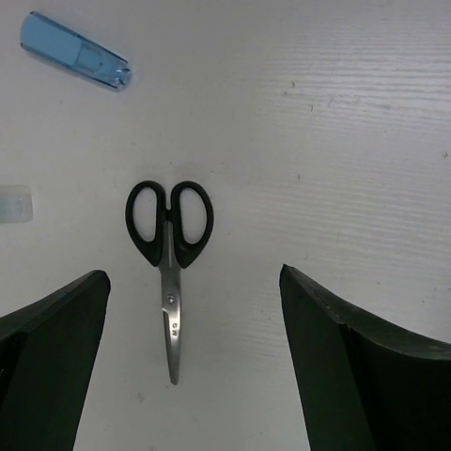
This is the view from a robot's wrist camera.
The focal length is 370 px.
The light-blue marker located at (49, 39): how long in millimetres? No need to be exact.
84 mm.

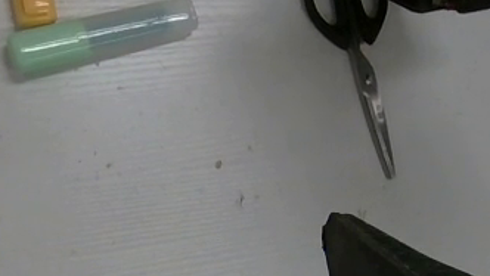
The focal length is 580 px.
The mint-green marker: how long in millimetres? No need to be exact.
117 mm.

